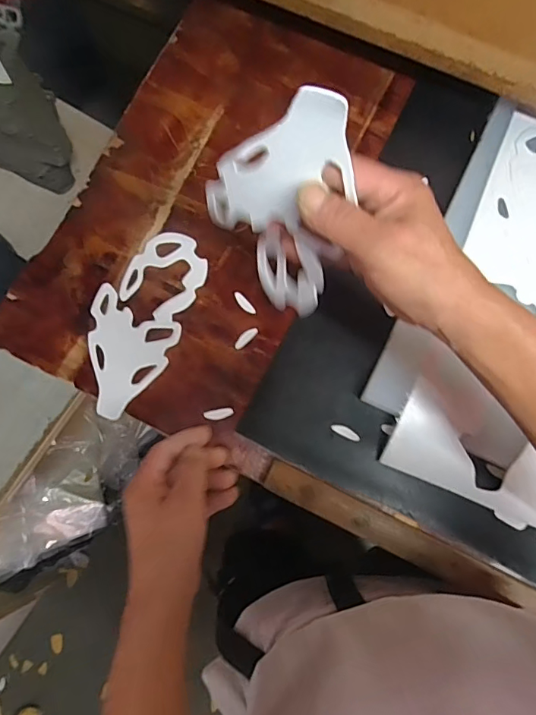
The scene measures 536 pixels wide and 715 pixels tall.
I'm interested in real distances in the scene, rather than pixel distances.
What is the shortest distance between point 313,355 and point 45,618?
1.194 metres

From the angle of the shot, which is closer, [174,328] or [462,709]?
[462,709]

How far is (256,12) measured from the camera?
2.156 ft

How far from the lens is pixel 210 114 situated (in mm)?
627

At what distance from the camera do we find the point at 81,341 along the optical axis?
0.565 m

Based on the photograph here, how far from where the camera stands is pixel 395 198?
29.4 centimetres

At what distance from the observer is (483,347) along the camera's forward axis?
0.307m

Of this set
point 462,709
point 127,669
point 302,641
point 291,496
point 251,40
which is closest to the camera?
point 462,709

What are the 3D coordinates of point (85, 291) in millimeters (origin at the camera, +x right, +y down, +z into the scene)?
(-217, -79, 579)

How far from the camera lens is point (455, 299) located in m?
0.293

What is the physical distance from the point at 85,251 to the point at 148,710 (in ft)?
1.538

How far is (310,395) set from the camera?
564mm

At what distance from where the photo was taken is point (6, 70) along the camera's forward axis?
615 mm

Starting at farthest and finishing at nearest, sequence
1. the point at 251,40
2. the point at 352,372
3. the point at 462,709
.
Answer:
the point at 251,40 > the point at 352,372 > the point at 462,709

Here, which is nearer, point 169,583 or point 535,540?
point 169,583

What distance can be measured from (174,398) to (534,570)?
42.4 centimetres

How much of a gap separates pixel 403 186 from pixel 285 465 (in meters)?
0.326

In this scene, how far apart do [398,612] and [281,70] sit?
2.091 ft

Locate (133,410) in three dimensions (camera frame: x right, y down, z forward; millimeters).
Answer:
(-154, 60, 556)

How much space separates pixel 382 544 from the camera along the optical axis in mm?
502

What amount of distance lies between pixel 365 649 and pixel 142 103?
0.650 meters

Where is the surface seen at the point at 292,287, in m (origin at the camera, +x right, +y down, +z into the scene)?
(0.022, -0.063, 0.437)

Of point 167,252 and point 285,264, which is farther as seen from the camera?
point 167,252
